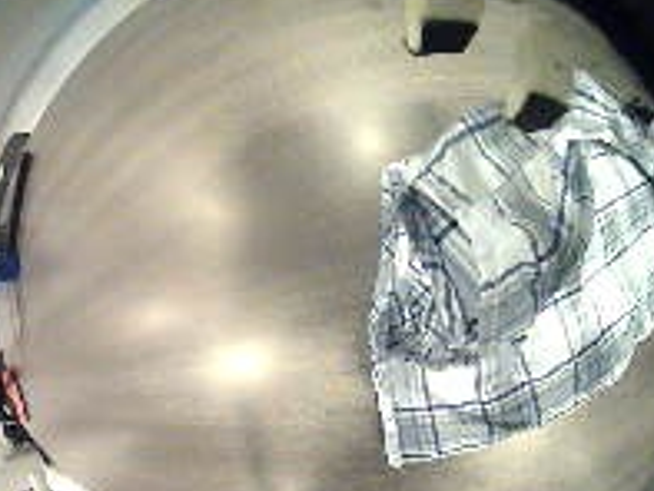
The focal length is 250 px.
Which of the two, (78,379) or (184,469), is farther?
(78,379)

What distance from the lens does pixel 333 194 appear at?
7.10 inches

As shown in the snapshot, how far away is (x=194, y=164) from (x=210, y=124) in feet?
0.140

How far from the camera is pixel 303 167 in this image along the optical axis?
190mm

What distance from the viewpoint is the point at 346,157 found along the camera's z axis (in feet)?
0.604

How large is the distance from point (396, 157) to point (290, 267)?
0.106 meters

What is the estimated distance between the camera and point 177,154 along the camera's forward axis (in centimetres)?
22.5

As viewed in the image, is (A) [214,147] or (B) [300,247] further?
(A) [214,147]

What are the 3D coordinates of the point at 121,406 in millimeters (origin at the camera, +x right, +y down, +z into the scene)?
(-249, 177, 189)

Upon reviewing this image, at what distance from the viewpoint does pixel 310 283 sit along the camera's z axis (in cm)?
17.1

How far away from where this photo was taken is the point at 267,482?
141 millimetres

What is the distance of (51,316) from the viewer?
257 mm

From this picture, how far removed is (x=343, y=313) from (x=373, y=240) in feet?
0.170

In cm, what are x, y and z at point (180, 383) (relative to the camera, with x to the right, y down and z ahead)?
(-13.4, 12.0, 17.7)

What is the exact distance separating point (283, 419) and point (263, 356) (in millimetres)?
53

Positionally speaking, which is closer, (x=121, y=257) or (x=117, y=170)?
(x=121, y=257)

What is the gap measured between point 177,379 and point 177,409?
0.110 ft

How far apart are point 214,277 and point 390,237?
13.6 cm

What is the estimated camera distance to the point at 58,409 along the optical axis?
22.7 centimetres

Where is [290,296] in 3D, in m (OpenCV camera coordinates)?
(-0.025, 0.035, 0.172)

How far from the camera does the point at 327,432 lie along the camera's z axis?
0.474 feet
